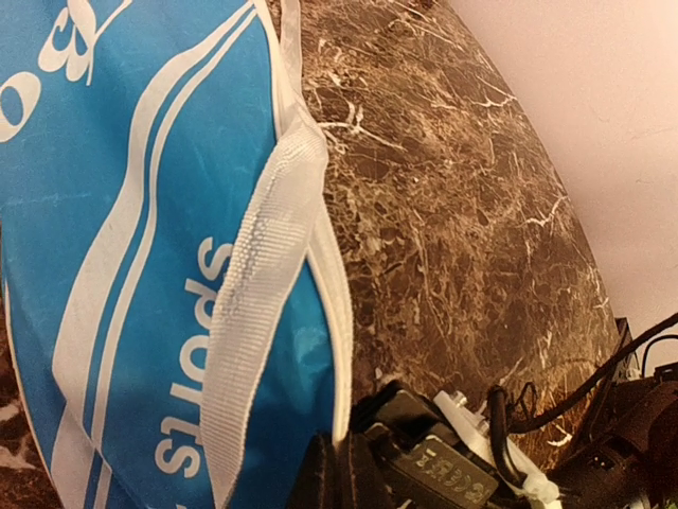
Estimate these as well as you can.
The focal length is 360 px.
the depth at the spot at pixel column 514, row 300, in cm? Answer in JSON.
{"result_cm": 28.3}
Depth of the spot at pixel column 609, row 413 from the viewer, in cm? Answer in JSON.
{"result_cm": 31.3}
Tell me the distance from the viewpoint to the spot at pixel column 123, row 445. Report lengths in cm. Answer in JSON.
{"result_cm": 11.4}
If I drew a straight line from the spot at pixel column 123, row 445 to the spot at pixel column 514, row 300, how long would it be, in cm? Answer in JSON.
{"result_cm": 29.6}
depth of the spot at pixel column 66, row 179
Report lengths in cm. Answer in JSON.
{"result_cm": 13.5}
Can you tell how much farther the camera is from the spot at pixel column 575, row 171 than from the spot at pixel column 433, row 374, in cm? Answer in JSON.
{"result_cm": 29.4}
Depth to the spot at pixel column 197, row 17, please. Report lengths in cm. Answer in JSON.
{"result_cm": 18.2}
